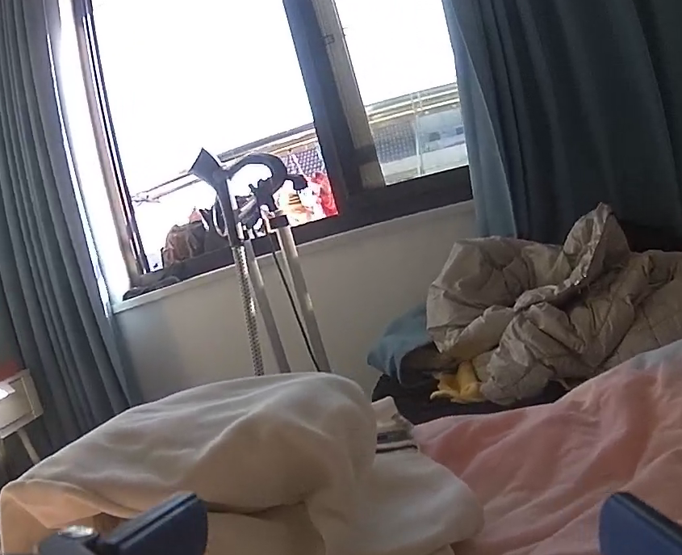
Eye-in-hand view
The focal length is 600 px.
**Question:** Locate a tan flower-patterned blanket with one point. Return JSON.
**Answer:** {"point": null}

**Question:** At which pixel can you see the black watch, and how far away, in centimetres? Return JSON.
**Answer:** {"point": null, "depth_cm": null}

